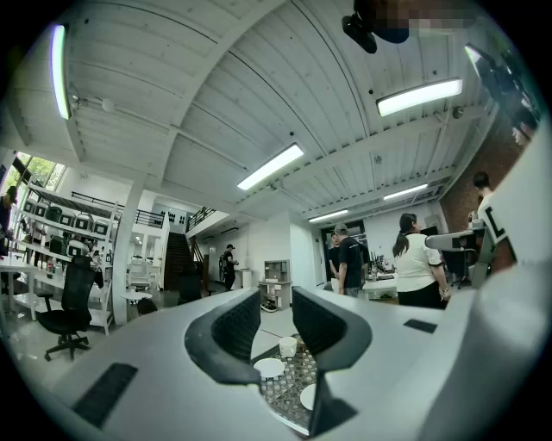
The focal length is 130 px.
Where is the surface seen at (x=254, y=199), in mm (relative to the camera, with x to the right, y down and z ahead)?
(-515, -568, 3134)

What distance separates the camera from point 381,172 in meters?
2.305

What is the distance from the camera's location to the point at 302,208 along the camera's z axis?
4083 millimetres

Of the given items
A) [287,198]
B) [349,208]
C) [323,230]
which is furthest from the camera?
[323,230]

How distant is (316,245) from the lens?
5029mm

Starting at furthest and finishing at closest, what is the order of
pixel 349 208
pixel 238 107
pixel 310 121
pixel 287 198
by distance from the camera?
pixel 349 208
pixel 287 198
pixel 310 121
pixel 238 107

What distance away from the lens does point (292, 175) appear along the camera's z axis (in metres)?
2.432

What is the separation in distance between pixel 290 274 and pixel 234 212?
91.92 inches

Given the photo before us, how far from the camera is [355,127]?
143.6cm

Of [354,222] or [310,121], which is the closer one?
[310,121]

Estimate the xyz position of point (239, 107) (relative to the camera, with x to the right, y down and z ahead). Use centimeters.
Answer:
(-42.1, -136.6, 120.8)

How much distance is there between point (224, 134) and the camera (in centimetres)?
155.7

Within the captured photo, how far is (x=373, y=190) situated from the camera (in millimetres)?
3015

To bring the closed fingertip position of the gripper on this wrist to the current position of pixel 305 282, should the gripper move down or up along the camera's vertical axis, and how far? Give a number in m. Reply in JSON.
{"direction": "down", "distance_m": 1.813}

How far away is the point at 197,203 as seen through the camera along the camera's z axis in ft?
9.354

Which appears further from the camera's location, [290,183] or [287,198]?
[287,198]

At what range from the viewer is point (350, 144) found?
5.663 ft

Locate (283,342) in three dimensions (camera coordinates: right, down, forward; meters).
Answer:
(0.048, 0.689, 0.586)

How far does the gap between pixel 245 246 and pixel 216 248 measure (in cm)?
241.6

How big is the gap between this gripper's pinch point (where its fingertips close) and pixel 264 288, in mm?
4062

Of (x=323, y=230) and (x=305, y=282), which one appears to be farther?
(x=323, y=230)

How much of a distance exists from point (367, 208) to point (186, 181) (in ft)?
16.769

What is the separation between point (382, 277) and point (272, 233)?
3193 millimetres

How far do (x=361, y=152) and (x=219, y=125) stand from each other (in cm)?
208.3

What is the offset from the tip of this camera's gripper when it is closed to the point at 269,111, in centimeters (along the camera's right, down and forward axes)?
(-7.4, -140.2, 118.2)

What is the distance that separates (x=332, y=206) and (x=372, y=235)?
79.86 inches

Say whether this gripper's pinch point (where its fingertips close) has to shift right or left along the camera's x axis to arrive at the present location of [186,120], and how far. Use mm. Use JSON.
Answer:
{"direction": "left", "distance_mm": 1150}
